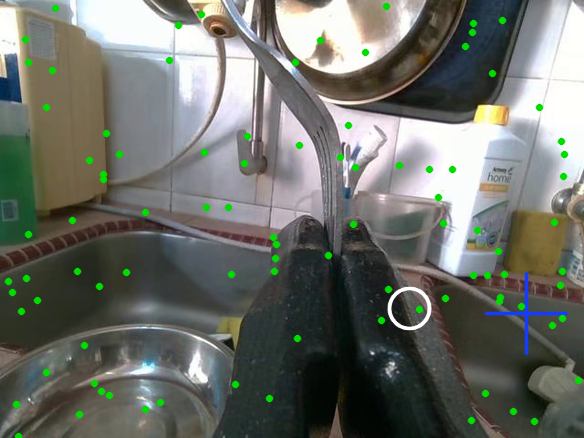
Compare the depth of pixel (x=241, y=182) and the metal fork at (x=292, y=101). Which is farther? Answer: Between pixel (x=241, y=182) and the metal fork at (x=292, y=101), the greater distance from the camera belongs to pixel (x=241, y=182).
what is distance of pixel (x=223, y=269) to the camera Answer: The range from the camera to pixel (x=223, y=269) is 57.3 cm.
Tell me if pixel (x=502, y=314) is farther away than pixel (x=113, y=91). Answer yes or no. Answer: No.
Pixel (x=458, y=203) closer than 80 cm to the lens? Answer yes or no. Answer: Yes.
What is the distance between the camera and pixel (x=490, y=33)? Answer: In this image, the depth of pixel (x=490, y=33) is roughly 47.6 cm.
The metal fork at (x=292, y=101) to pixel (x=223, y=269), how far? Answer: Measured point to point, the metal fork at (x=292, y=101) and pixel (x=223, y=269) are 49.9 cm apart.
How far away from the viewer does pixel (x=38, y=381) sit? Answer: The camera sees pixel (x=38, y=381) at a depth of 21.3 cm.
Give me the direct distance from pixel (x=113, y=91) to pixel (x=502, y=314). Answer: The actual distance between pixel (x=113, y=91) and pixel (x=502, y=314) is close to 70.9 cm.
